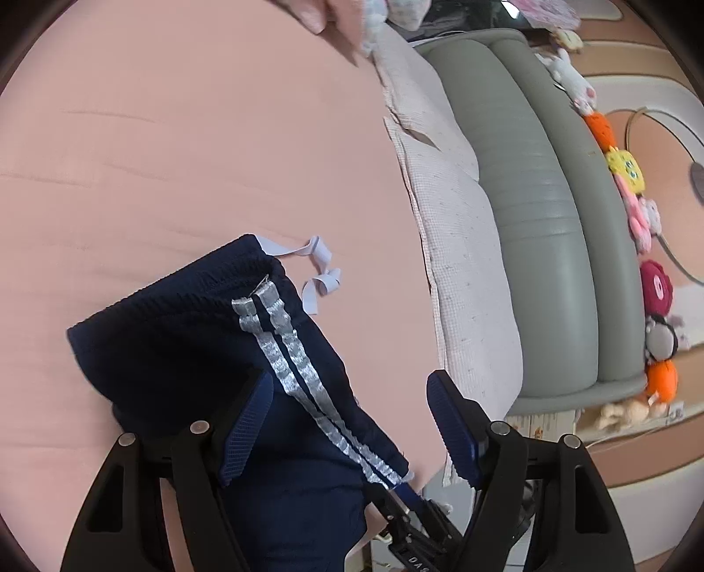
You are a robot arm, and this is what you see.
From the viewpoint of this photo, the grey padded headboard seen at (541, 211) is 688 millimeters away.
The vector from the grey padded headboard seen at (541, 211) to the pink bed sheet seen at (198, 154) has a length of 931 millimeters.
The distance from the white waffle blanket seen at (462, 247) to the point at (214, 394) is 500 millimeters.
